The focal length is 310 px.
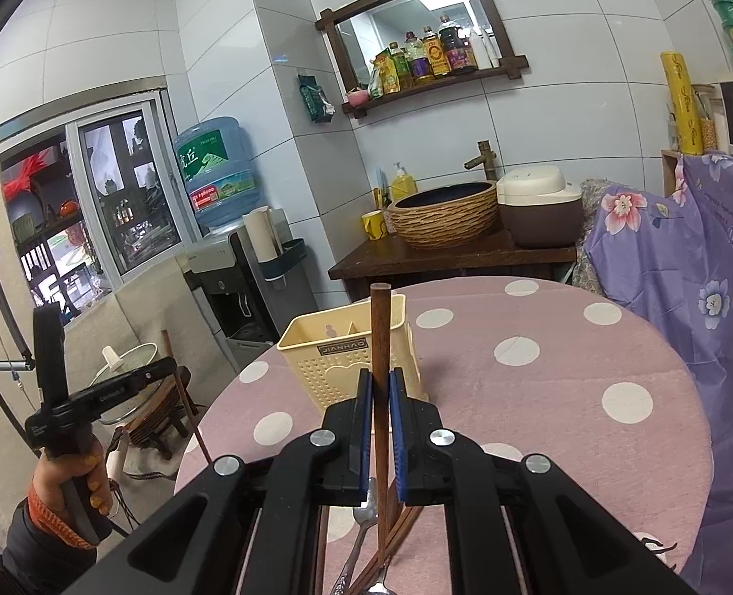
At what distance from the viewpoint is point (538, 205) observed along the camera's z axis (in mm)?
631

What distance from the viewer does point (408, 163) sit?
3.973 ft

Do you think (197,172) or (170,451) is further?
(197,172)

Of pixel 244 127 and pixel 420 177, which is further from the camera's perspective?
pixel 420 177

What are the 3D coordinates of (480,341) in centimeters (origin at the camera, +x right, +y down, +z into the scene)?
(18.4, 7.0, 47.4)

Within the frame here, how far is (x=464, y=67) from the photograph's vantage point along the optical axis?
81.2 cm

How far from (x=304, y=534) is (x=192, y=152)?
113.2 centimetres

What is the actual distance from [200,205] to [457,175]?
38.84 inches

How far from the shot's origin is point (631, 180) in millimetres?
795

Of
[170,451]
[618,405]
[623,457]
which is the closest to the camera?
[623,457]

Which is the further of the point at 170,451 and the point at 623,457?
the point at 170,451

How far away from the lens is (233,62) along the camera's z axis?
2.837ft

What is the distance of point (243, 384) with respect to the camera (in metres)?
0.568

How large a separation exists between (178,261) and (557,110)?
1559mm

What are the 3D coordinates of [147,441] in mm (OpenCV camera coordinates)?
(-552, 357, 571)

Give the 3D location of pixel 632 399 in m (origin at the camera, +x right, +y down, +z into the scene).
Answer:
(0.318, 0.124, 0.255)

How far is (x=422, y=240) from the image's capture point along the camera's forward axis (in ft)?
3.027

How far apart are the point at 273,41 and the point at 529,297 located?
1183 millimetres

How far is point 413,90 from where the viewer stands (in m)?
0.967

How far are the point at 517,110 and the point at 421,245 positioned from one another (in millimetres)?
663

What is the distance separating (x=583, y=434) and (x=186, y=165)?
1.234 m

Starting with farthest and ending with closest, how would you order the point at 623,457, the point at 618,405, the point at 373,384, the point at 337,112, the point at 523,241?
the point at 337,112, the point at 523,241, the point at 618,405, the point at 623,457, the point at 373,384

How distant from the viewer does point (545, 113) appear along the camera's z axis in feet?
2.803
